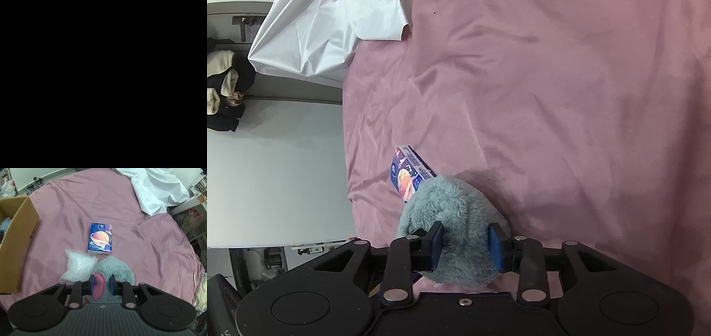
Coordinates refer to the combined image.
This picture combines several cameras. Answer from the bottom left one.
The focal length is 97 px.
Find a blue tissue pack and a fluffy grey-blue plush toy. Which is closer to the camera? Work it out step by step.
Blue tissue pack: at (100, 239), depth ~ 20.8 cm
Fluffy grey-blue plush toy: at (116, 268), depth ~ 15.0 cm
Compare the depths: 15.0 < 20.8
Answer: fluffy grey-blue plush toy
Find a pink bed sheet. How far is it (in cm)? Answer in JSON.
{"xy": [84, 207], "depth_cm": 25.1}
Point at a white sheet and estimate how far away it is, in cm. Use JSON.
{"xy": [155, 187], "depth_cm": 38.7}
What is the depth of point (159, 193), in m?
0.394
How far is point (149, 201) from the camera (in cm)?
32.3
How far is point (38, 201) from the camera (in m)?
0.223
